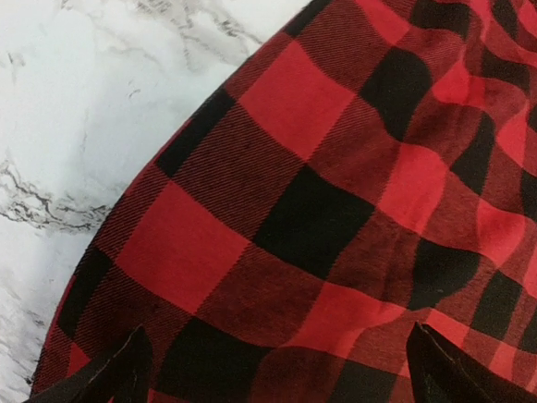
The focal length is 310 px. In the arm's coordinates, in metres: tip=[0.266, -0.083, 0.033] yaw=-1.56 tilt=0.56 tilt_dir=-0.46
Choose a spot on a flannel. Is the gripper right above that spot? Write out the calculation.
Flannel: at (364, 188)
Where the gripper would land: (260, 320)
Offset right in the image ≈ 0.049 m
Offset up in the image ≈ 0.054 m
Image right, in the arm's axes = (cos(yaw), sin(yaw)) = (cos(-1.56), sin(-1.56)) = (0.011, -1.000)
Image up, in the arm's axes = (-sin(yaw), cos(yaw)) = (1.000, 0.011)
Move = offset right × image right + offset up × image up = 0.049 × (0.011, -1.000) + 0.054 × (1.000, 0.011) = (0.055, -0.048) m
Target = tip + move = (0.266, -0.083) + (0.055, -0.048) = (0.321, -0.131) m
Length of the move = √(0.055² + (-0.048)²) = 0.073 m
Lined up (within 0.02 m)? 0.073 ≥ 0.02, so no
